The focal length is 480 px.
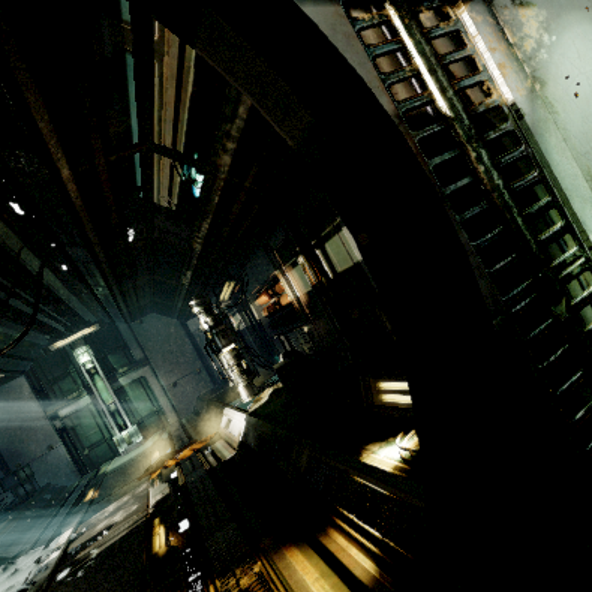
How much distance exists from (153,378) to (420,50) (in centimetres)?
1813

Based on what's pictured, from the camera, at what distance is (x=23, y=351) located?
53.1 feet

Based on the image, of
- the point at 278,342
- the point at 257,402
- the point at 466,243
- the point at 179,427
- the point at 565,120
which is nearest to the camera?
the point at 466,243

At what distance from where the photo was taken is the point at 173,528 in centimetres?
667

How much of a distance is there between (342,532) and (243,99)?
3.56m

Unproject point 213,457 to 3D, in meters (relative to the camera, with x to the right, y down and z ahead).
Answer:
(-1.46, 2.95, 9.13)

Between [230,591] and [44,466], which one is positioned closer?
[230,591]

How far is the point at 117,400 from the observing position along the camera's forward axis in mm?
17714

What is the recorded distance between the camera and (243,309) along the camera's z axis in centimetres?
1451

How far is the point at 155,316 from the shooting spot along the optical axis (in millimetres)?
18967

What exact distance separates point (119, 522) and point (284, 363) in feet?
12.1

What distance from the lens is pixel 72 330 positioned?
17829 millimetres

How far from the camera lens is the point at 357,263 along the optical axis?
6.39 m

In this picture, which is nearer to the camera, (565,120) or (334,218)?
(565,120)

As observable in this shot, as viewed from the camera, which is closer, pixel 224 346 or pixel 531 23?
pixel 531 23

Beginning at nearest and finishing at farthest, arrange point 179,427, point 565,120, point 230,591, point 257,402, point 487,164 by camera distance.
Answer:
point 487,164
point 565,120
point 230,591
point 257,402
point 179,427

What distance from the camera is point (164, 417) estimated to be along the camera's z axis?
18.5m

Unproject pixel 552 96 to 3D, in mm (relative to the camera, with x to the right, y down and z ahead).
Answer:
(1189, -924, 2076)

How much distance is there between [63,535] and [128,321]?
920 centimetres

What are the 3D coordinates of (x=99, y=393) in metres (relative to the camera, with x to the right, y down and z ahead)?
(-6.78, 3.38, 17.79)

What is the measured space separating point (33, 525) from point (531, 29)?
14785 millimetres

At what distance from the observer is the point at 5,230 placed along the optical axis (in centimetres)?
736

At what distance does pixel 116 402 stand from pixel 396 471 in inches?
638
